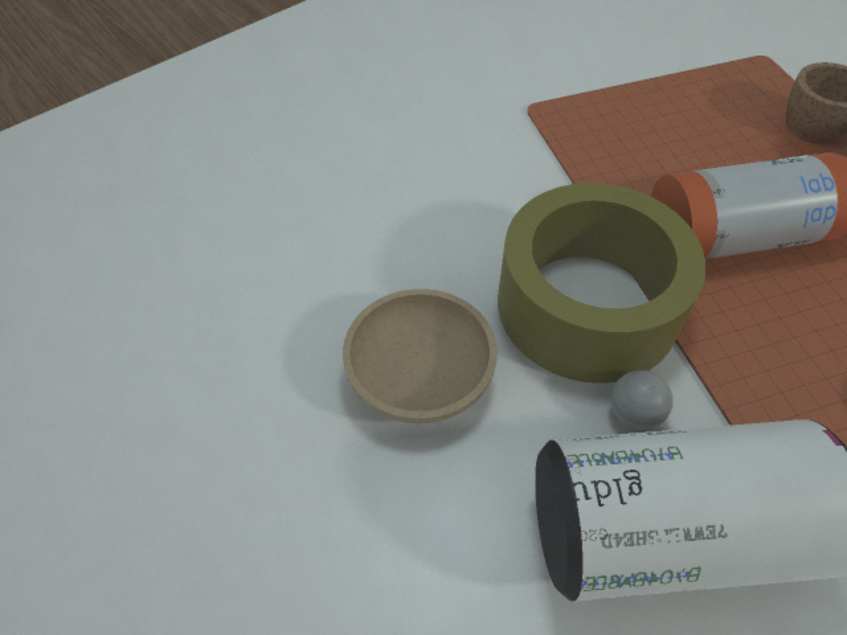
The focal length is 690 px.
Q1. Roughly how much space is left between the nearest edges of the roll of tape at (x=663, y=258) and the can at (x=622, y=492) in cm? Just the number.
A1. 5.0

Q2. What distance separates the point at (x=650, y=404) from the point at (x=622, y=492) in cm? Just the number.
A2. 8.2

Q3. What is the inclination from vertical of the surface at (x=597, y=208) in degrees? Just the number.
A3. 1

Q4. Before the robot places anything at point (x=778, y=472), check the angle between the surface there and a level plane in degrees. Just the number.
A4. 1

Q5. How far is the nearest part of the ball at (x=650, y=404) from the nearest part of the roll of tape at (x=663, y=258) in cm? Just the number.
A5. 0.4

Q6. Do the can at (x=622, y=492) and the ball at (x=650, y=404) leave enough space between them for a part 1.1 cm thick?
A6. Yes.

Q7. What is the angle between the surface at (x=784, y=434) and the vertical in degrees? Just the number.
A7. 57

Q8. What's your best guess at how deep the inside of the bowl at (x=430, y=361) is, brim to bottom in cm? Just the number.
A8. 2.0

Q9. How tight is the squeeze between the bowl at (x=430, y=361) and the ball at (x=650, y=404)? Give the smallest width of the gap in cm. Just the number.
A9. 6.1

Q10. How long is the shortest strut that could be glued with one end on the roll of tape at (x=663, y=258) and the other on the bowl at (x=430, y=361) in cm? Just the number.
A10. 1.5

